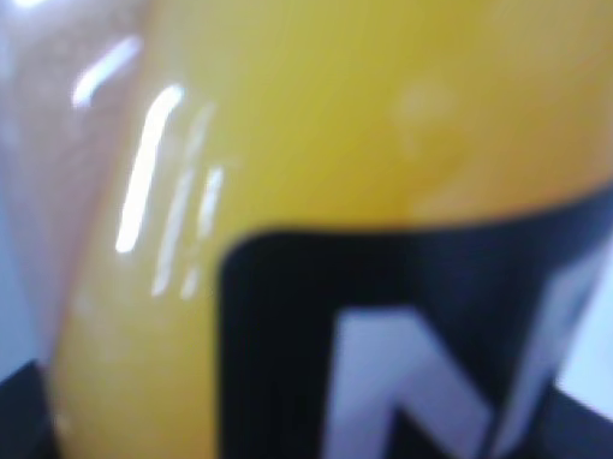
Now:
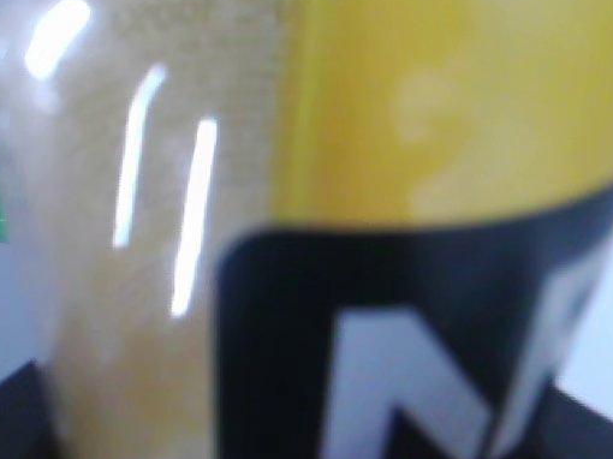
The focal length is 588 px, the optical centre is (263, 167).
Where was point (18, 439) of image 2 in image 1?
on the gripper
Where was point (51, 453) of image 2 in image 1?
on the gripper
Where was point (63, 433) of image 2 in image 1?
on the gripper
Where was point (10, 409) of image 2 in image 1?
on the gripper
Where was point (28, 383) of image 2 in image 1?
on the gripper
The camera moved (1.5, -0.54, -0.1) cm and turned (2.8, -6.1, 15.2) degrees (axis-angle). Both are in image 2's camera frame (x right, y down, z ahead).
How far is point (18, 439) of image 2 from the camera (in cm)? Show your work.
Match in image 1: it moves with the camera, so can't triangulate
Depth ≈ 6.6 cm
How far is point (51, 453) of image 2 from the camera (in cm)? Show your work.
Match in image 1: it moves with the camera, so can't triangulate
Depth ≈ 6.7 cm
